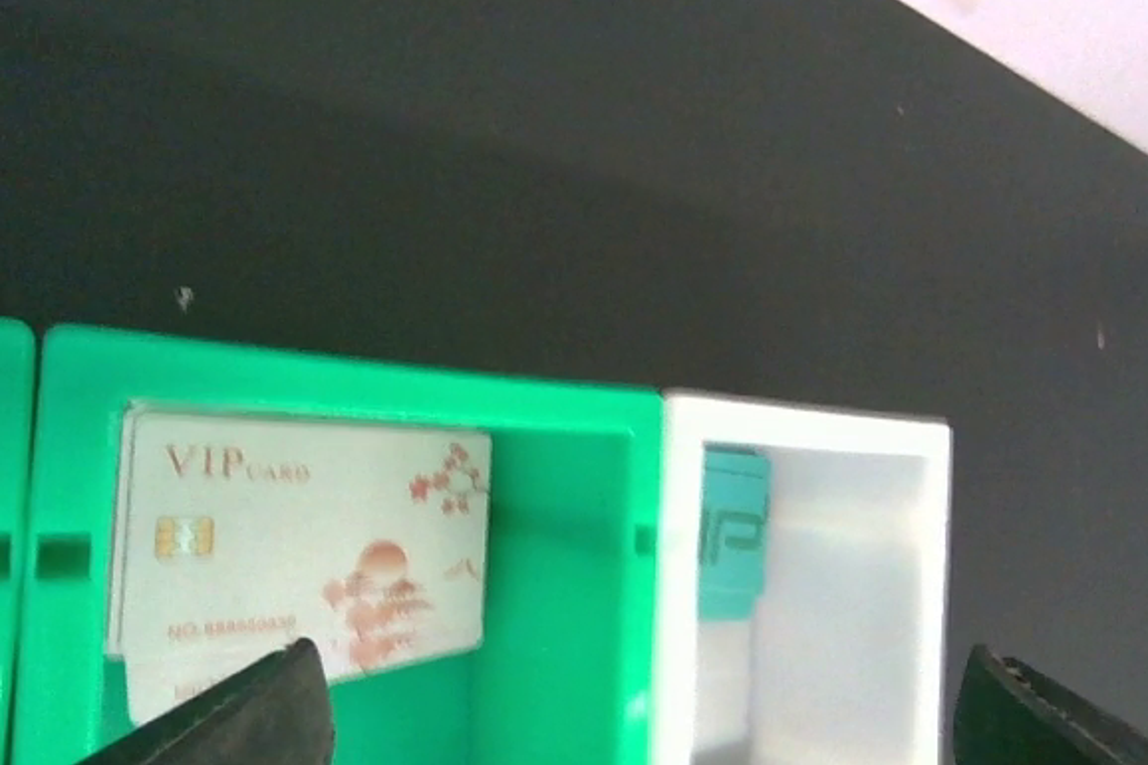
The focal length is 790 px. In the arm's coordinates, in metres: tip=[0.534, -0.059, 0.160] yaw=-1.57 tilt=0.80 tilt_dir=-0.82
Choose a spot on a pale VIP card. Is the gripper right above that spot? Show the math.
Pale VIP card: at (271, 529)
Where the gripper would land: (344, 581)
Gap right in the picture: about -0.018 m
Gap up in the picture: about 0.014 m
Picture right, in the arm's axes = (cos(yaw), sin(yaw)) = (cos(-1.57), sin(-1.57)) = (0.001, -1.000)
Picture up, in the arm's axes = (-sin(yaw), cos(yaw)) = (1.000, 0.001)
Move = gap right * picture right + gap up * picture up = -0.018 * (0.001, -1.000) + 0.014 * (1.000, 0.001) = (0.014, 0.018) m
New position = tip + move = (0.534, -0.059) + (0.014, 0.018) = (0.548, -0.041) m
Distance to move = sqrt(0.014^2 + 0.018^2) = 0.023 m
Lined up (within 0.02 m)? 0.023 >= 0.02, so no
